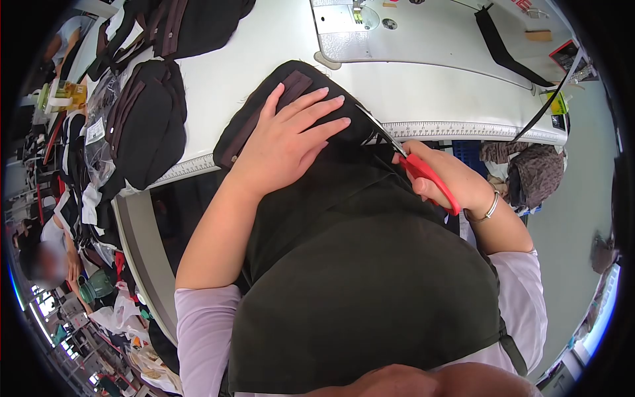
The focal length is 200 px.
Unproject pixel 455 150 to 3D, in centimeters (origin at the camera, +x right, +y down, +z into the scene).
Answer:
(69.8, -26.9, 82.4)

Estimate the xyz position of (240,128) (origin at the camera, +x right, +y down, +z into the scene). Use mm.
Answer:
(-105, -104, 254)

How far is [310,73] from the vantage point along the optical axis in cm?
23.4

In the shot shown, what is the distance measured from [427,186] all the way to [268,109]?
0.210 metres

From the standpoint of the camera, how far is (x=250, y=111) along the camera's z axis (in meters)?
0.248

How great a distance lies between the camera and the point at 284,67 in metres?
0.232

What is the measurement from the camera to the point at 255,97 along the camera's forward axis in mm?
244

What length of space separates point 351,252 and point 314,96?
192mm

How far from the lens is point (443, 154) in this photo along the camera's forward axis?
21.3 centimetres

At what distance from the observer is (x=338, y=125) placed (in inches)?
9.33

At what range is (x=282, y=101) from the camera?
24.2 cm

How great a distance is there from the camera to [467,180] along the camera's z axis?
196 mm

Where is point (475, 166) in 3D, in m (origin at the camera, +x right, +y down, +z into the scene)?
(0.695, -0.166, 0.678)

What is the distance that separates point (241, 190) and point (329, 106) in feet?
0.485

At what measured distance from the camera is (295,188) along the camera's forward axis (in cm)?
39.6
